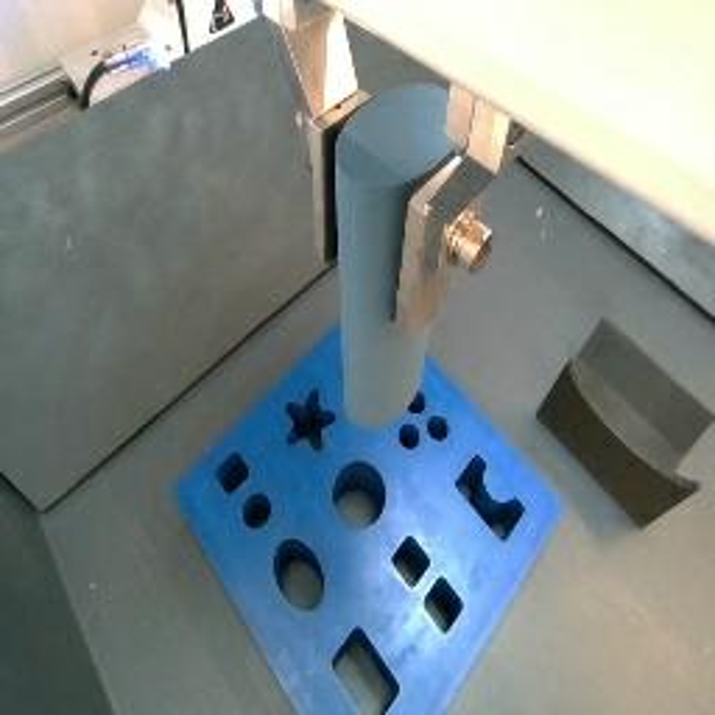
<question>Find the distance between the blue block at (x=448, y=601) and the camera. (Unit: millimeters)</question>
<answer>343</answer>
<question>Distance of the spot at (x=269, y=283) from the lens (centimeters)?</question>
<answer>47.8</answer>
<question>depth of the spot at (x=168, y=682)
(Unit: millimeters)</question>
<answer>341</answer>
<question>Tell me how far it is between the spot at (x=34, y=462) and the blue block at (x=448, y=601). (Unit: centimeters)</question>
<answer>36.2</answer>
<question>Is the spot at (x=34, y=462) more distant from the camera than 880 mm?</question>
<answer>No</answer>
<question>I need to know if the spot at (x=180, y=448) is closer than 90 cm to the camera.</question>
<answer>Yes</answer>
